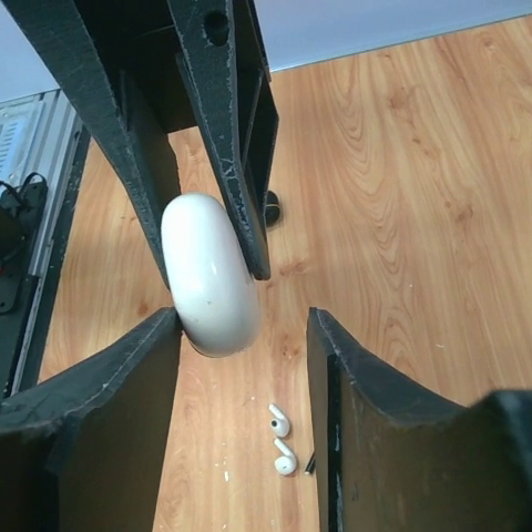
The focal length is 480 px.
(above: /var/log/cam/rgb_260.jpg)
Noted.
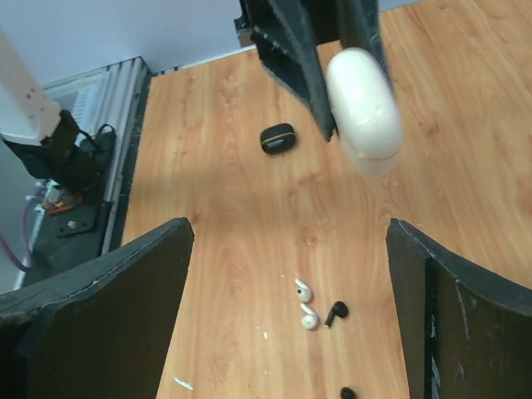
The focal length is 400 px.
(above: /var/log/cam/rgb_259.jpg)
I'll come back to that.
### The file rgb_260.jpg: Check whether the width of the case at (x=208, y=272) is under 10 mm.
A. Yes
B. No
B. No

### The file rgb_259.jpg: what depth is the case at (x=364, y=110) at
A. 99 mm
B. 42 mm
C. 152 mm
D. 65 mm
C. 152 mm

